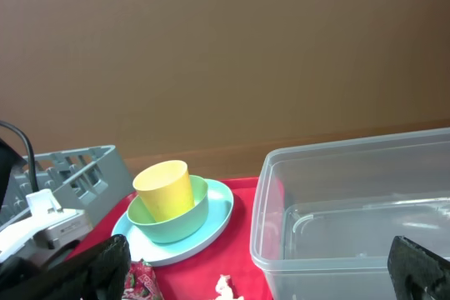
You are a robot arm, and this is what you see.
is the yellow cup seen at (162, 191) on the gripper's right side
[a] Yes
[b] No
b

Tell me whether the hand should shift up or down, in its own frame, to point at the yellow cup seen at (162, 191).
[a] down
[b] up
a

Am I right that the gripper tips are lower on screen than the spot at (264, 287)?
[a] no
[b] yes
a

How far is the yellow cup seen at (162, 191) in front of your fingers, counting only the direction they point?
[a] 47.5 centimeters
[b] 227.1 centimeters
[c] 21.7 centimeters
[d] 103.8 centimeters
c

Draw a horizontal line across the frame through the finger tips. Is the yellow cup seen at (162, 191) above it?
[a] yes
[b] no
a

